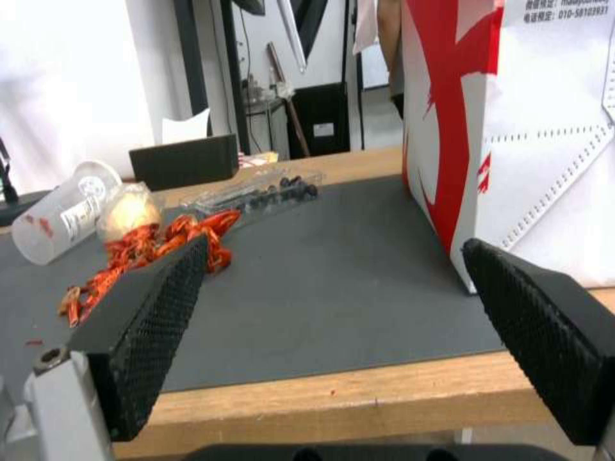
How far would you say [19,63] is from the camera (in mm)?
785

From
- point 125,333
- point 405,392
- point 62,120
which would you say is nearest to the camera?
point 125,333

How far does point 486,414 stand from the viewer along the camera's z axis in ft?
0.616

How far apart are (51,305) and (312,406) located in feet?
1.059

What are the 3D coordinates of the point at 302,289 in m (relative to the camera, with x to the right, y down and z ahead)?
(-0.006, 0.040, 0.305)

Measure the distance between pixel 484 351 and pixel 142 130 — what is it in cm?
84.9

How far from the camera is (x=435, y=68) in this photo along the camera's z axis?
0.912 ft

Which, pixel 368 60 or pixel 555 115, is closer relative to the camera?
pixel 555 115

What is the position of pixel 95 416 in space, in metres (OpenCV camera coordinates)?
(-0.044, 0.028, 0.065)

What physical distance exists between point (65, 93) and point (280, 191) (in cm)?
67.6

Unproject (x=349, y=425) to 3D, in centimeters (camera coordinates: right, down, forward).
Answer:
(2.5, 8.9, 19.4)

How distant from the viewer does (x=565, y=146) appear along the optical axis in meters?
0.223

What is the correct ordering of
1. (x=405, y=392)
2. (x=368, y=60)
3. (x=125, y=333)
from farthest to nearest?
1. (x=368, y=60)
2. (x=405, y=392)
3. (x=125, y=333)

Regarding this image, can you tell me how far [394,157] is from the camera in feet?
2.327

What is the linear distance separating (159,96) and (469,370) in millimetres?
905

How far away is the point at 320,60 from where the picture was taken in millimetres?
2775

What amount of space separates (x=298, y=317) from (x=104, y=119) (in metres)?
0.791

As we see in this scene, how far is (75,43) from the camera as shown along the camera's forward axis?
0.765m

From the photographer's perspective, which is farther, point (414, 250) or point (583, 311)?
point (414, 250)

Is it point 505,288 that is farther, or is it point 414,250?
point 414,250

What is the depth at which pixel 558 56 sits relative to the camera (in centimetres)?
20.8

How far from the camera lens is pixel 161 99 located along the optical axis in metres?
0.866

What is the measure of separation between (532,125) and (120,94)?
2.853 ft
